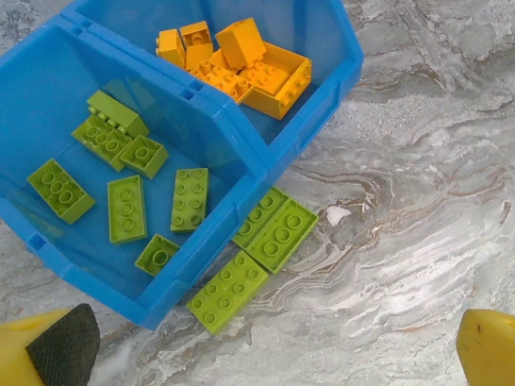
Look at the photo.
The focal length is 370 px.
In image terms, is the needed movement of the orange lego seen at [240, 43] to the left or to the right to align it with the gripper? right
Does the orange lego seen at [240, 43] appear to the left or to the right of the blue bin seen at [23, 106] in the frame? right
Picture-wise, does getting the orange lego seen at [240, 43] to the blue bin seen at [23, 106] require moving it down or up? down
